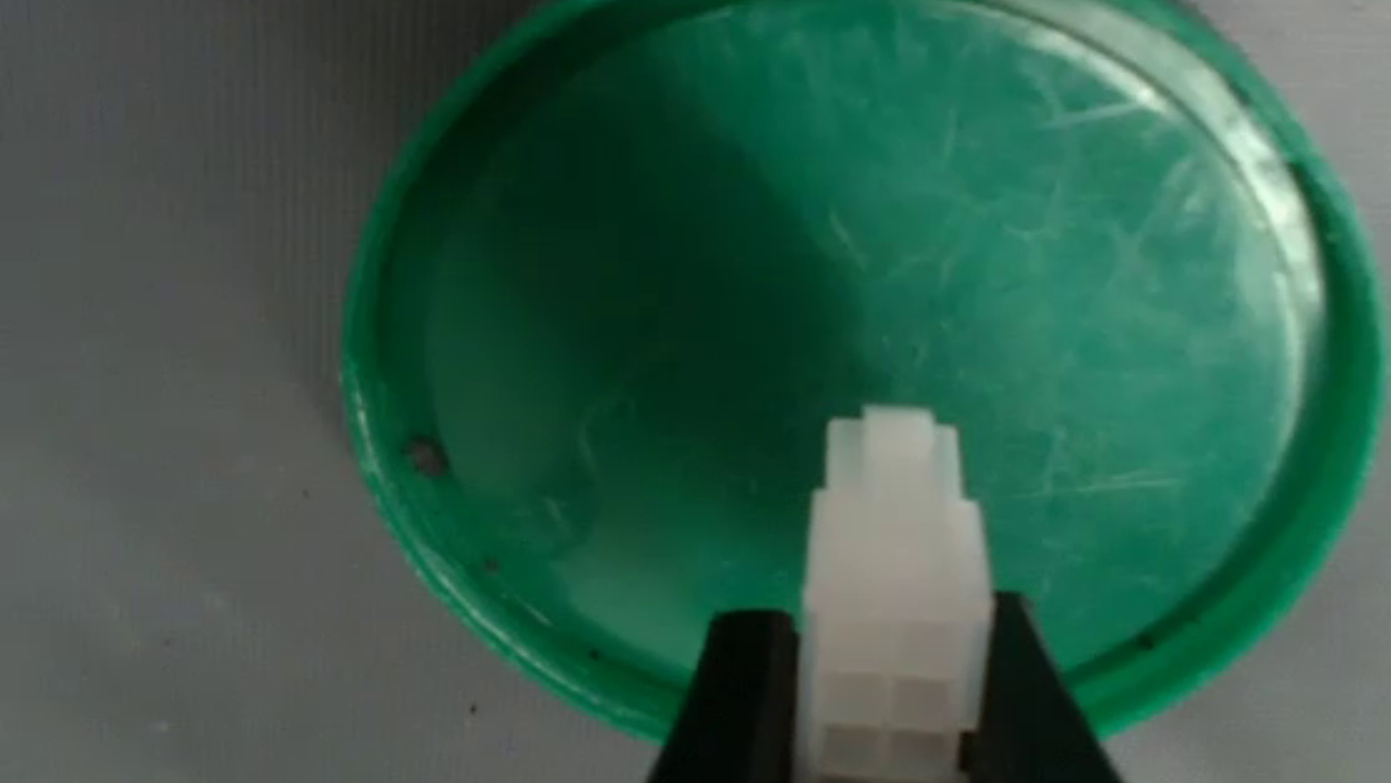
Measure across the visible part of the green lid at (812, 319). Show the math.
True span ≈ 8.5 cm
Edge pixels: (342, 325), (1381, 313)
Apparent span = √((1381 − 342)² + (325 − 313)²) = 1039 px
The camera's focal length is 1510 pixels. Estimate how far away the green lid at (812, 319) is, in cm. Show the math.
Distance = focal length × true span / apparent span = 1510 × 8.5 / 1039 = 12.4 cm
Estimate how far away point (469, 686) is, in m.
0.157
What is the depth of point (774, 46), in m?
0.115
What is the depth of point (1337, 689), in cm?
15.5
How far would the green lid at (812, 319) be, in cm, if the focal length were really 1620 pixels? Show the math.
Distance = focal length × true span / apparent span = 1620 × 8.5 / 1039 = 13.3 cm
